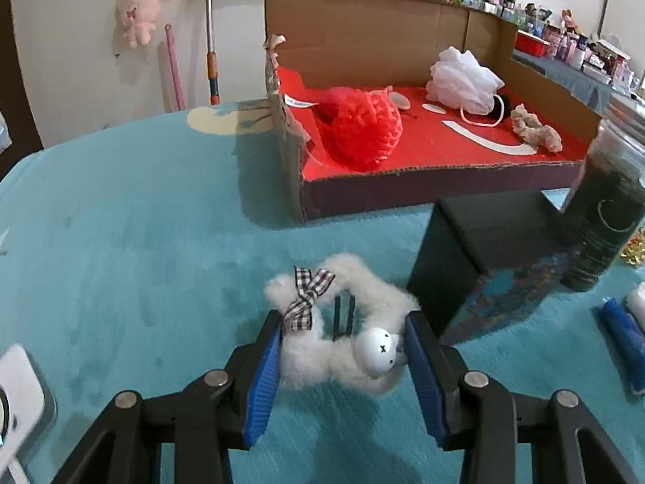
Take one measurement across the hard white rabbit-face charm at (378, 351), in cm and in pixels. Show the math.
Physical size ≈ 1.6 cm
Edge pixels: (370, 328), (386, 373)
Apparent size = √((386 - 370)² + (373 - 328)²) = 48 px
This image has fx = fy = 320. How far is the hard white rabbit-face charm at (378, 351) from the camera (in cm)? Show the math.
Depth = focal length × physical size / apparent size = 320 × 1.6 / 48 = 10.7 cm
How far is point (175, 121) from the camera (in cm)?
32.7
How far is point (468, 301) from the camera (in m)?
0.116
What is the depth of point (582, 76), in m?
0.830
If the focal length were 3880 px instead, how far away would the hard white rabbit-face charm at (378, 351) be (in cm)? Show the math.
Depth = focal length × physical size / apparent size = 3880 × 1.6 / 48 = 129.3 cm
